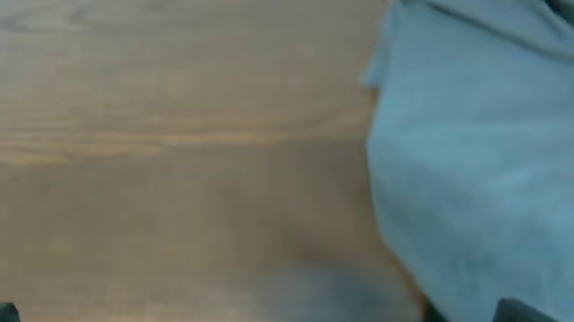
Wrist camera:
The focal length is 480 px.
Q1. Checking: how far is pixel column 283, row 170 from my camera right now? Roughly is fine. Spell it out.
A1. Forty-three centimetres

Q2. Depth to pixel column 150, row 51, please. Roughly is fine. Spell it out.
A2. Fifty-four centimetres

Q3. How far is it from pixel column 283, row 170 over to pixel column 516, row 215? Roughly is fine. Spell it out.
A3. Nineteen centimetres

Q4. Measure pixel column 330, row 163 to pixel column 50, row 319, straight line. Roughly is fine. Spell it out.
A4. Twenty-six centimetres

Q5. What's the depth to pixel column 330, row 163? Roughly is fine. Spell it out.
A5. Forty-three centimetres

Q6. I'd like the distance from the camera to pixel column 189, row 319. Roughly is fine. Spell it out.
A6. Thirty-five centimetres

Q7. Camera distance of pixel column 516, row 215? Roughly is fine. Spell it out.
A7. Thirty-six centimetres

